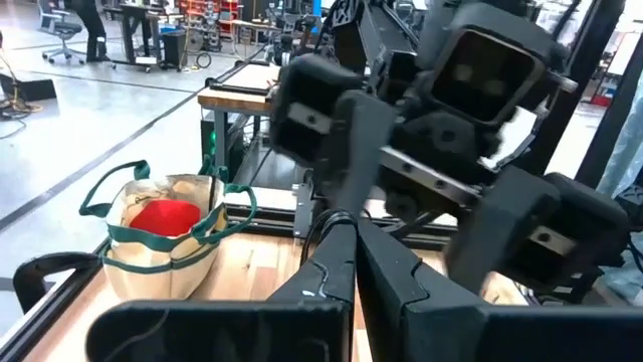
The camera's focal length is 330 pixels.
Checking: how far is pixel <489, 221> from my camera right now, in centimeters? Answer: About 14.1 centimeters
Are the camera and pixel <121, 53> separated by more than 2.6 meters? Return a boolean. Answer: True
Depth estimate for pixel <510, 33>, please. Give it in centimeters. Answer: About 15.4 centimeters
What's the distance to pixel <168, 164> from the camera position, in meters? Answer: About 2.681 meters
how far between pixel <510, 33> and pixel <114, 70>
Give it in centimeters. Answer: About 624.0 centimeters
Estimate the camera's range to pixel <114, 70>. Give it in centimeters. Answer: About 509.4 centimeters
